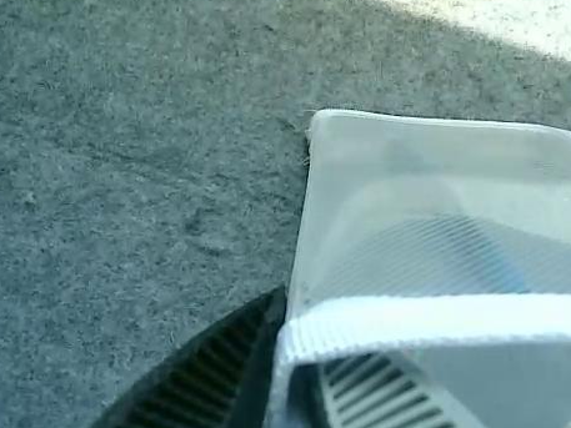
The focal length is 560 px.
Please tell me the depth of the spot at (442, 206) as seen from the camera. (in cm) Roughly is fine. 28
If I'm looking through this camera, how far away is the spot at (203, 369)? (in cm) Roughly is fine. 10
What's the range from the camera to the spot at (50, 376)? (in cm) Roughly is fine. 28
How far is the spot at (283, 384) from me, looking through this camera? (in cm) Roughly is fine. 11
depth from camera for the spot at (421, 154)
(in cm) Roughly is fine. 28
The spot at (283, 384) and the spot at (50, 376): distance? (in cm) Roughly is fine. 21
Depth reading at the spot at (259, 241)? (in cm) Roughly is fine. 29
